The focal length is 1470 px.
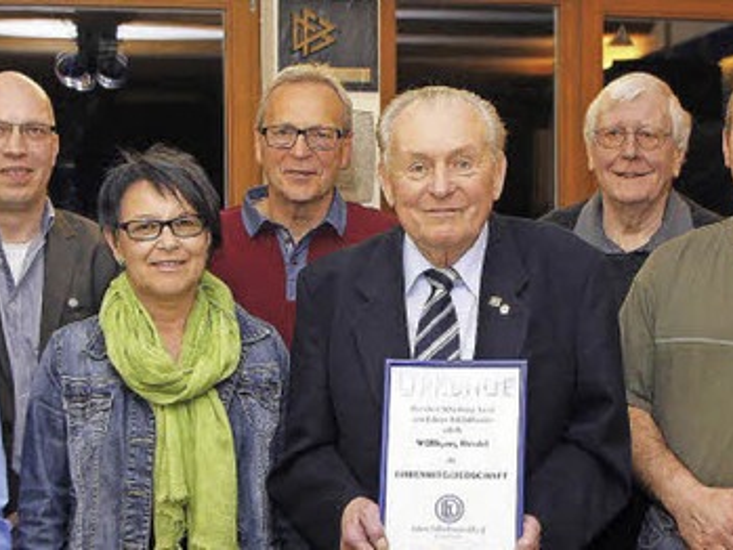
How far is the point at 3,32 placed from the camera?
627 cm

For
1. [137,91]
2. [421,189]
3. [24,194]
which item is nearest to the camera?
[421,189]

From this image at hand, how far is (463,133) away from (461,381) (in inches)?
20.7

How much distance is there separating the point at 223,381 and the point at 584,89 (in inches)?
155

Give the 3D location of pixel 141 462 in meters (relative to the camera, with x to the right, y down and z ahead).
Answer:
(-0.49, 0.41, 3.20)

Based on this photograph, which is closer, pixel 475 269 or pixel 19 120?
pixel 475 269

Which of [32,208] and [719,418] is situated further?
[32,208]

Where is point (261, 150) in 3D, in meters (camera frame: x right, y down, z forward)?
(-0.30, -0.36, 4.20)

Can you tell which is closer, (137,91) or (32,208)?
(32,208)

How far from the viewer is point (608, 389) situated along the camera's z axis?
3.09 metres

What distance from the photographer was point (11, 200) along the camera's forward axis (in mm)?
3920

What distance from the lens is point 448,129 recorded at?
3070mm

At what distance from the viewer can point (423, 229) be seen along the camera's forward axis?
3.10m

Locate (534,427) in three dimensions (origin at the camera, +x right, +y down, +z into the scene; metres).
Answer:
(0.35, 0.32, 3.09)

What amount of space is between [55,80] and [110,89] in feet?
0.77

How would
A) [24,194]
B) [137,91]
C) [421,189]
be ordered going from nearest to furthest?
1. [421,189]
2. [24,194]
3. [137,91]

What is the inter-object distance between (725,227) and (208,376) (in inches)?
52.2

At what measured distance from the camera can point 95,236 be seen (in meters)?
4.00

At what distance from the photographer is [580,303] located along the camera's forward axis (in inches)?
123

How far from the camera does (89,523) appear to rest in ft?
10.4

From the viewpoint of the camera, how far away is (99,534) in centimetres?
317

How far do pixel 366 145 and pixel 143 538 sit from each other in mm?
3266

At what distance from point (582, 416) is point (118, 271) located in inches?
55.0
